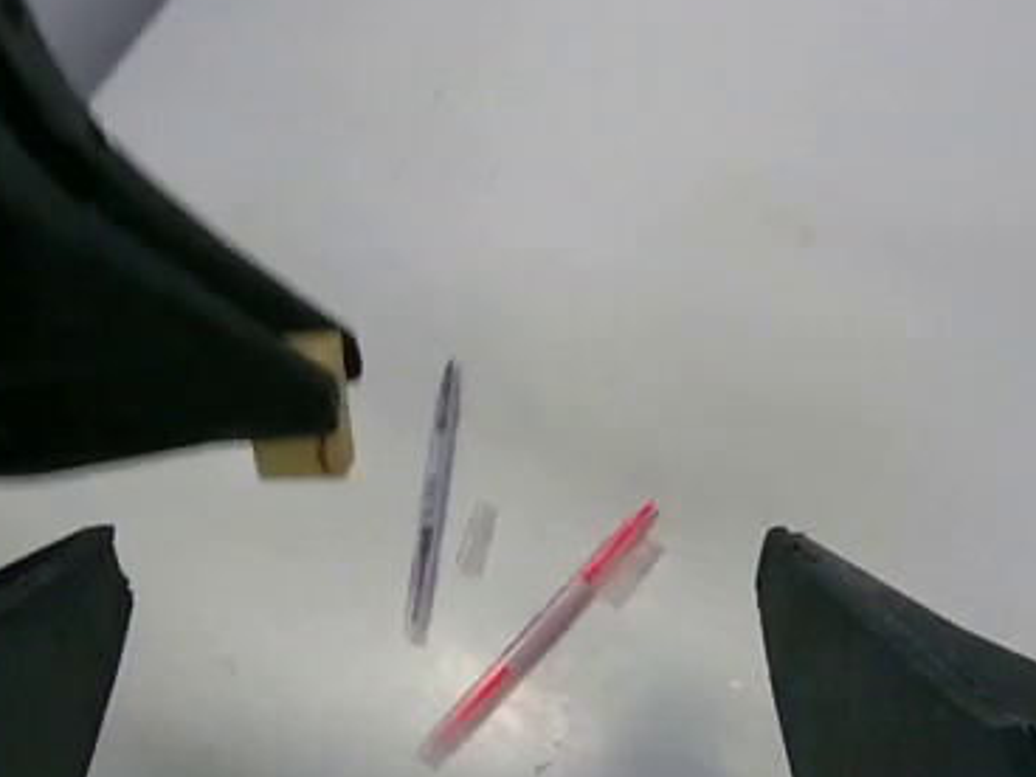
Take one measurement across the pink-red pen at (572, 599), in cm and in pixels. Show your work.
Real span ≈ 14.3 cm
Edges: (425, 761), (655, 509)
Span in pixels = sqrt((655 - 425)^2 + (761 - 509)^2) = 341 px
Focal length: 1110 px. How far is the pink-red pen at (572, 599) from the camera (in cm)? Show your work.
Distance from the camera = focal length * real span / span in pixels = 1110 * 14.3 / 341 = 46.5 cm
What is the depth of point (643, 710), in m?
0.436
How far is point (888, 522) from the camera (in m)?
0.438
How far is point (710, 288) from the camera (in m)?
0.525
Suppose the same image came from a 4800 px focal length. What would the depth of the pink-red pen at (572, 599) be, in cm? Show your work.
Distance from the camera = focal length * real span / span in pixels = 4800 * 14.3 / 341 = 201.3 cm
